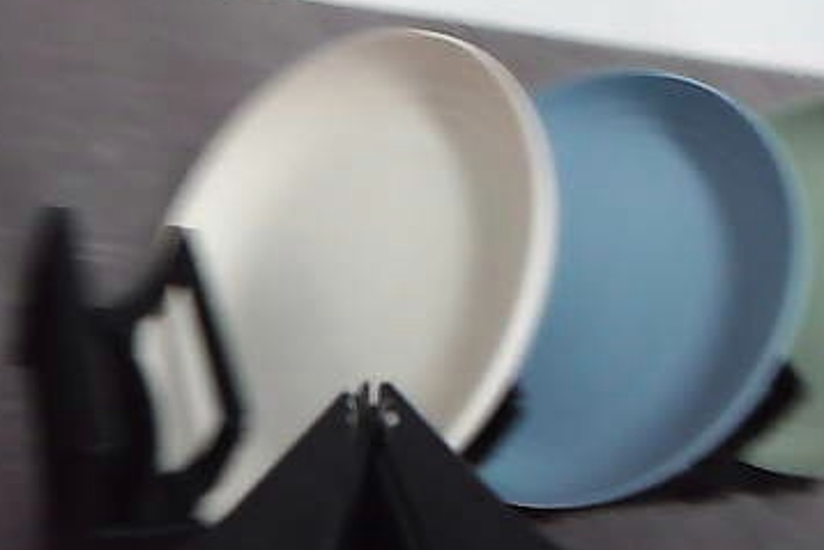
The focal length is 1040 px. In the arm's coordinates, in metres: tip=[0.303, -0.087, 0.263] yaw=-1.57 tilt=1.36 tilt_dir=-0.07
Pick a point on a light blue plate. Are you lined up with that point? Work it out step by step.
Light blue plate: pixel (666, 332)
Spot straight below the gripper: below the picture
Offset right in the picture: about 0.177 m
Offset up in the picture: about 0.238 m
Picture right, in the arm's axes = (cos(yaw), sin(yaw)) = (cos(-1.57), sin(-1.57)) = (0.001, -1.000)
Picture up, in the arm's axes = (-sin(yaw), cos(yaw)) = (1.000, 0.001)
Move = offset right * picture right + offset up * picture up = 0.177 * (0.001, -1.000) + 0.238 * (1.000, 0.001) = (0.238, -0.177) m
Target = tip + move = (0.303, -0.087) + (0.238, -0.177) = (0.541, -0.264) m
Distance to move = sqrt(0.238^2 + (-0.177)^2) = 0.297 m
Lined up (within 0.02 m)? 0.297 >= 0.02, so no
